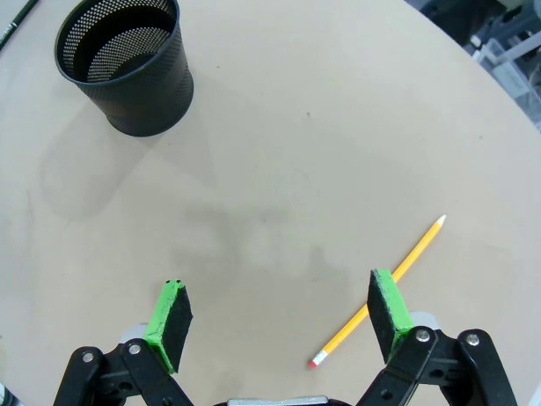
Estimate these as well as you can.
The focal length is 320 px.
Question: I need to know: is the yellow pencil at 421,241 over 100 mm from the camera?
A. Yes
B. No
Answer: A.

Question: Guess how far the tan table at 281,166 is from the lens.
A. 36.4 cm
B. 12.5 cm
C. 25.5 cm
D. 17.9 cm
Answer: C.

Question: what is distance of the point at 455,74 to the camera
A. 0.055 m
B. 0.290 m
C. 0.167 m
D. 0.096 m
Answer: B.

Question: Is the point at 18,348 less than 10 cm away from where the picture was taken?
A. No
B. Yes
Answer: A.

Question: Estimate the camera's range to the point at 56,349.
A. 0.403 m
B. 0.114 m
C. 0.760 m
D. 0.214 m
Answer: D.

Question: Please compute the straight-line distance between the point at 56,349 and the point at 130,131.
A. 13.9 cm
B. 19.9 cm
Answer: B.

